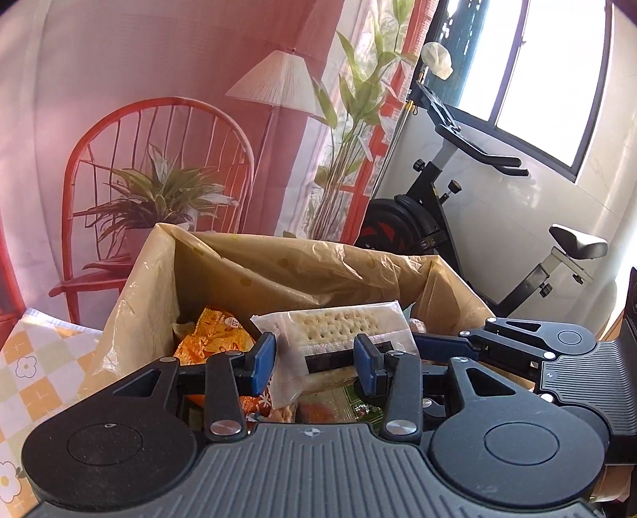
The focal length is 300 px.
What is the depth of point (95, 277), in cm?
47.8
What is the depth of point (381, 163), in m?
0.93
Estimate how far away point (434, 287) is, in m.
0.32
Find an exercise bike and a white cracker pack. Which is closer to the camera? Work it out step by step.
Exercise bike: pixel (408, 223), depth ≈ 115.2 cm
White cracker pack: pixel (315, 340), depth ≈ 15.0 cm
Depths: 15.0 < 115.2
Answer: white cracker pack
